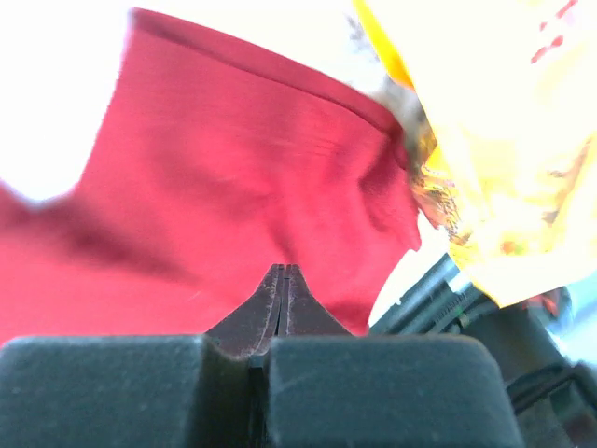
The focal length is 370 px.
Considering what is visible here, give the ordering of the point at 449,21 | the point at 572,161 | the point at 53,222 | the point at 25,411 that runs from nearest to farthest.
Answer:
the point at 25,411
the point at 449,21
the point at 572,161
the point at 53,222

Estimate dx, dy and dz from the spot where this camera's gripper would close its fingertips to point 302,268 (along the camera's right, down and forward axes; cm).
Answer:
(0.7, 0.7, 7.8)

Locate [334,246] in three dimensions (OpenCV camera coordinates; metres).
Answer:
(0.020, 0.013, 0.223)

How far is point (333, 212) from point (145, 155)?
0.103m

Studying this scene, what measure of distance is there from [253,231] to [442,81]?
5.11 inches

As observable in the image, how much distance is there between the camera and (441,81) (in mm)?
109

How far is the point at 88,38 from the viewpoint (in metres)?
0.143

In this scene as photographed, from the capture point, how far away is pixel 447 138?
4.67 inches

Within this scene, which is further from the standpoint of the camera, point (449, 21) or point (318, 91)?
point (318, 91)

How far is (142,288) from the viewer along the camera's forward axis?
0.713 ft

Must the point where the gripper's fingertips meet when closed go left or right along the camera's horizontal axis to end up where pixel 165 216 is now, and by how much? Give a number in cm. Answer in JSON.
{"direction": "left", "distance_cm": 6.5}

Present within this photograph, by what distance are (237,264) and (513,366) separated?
0.195 metres

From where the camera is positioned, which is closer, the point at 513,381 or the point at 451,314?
the point at 513,381

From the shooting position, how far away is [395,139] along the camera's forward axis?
188 millimetres

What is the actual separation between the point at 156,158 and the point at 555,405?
253mm

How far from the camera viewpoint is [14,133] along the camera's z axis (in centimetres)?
15.8

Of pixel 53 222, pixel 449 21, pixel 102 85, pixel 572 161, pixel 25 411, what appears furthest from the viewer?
pixel 53 222

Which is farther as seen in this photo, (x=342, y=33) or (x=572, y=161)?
(x=342, y=33)

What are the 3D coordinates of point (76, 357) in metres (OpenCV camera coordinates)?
(-0.021, 0.012, 0.033)

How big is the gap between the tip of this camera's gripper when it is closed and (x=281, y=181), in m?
0.064

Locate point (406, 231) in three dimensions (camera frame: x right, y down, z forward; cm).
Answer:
(6.5, 0.4, 22.6)

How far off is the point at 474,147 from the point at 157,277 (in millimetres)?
179

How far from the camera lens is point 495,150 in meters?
0.123

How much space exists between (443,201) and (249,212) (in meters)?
0.100

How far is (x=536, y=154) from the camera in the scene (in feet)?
0.409

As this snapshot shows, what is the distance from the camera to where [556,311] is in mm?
291

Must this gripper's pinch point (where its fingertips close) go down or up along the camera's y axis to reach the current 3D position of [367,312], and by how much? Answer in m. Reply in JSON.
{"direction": "down", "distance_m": 0.042}
